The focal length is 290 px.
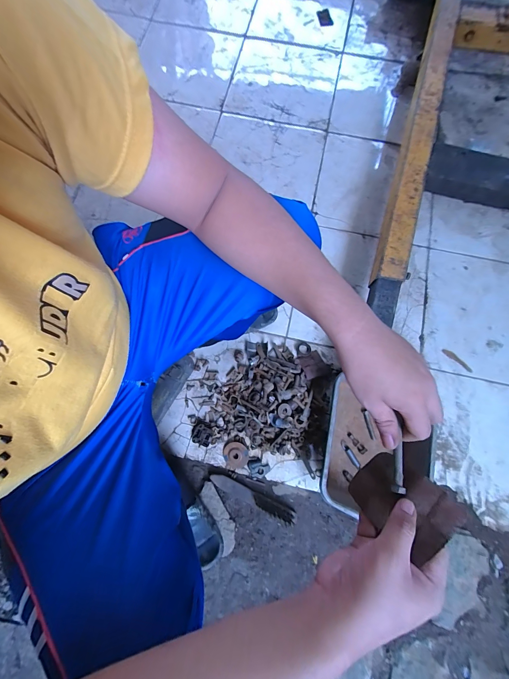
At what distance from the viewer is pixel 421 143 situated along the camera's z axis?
2.710 feet

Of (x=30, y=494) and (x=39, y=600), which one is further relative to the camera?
(x=30, y=494)

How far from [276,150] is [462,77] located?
0.795 metres

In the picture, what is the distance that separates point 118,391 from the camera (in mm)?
419

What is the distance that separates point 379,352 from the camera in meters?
0.297

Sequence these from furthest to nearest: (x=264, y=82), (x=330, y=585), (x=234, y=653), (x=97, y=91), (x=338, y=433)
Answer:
(x=264, y=82), (x=338, y=433), (x=330, y=585), (x=234, y=653), (x=97, y=91)

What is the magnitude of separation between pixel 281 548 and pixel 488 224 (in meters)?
1.177

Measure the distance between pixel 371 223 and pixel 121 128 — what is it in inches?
35.13

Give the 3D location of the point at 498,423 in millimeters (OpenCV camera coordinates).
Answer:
(673, 232, 789)

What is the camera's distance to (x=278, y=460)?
77.9 centimetres

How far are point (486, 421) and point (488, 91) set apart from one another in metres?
1.200

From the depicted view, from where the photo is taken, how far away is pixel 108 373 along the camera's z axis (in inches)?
14.20

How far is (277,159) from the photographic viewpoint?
101.2 centimetres

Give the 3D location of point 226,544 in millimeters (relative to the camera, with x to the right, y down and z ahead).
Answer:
(-70, 507, 707)

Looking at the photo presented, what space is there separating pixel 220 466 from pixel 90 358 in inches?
22.69

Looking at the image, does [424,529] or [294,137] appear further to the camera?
[294,137]

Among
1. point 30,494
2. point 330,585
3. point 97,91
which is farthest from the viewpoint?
point 30,494

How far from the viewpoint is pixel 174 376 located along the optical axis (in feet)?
2.253

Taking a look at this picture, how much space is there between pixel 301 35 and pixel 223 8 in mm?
317

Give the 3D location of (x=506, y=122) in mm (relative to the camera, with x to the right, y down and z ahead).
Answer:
(911, -784, 1033)

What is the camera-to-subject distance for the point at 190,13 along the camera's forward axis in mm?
1129

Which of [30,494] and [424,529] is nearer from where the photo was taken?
[424,529]

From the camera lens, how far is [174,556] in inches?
13.39
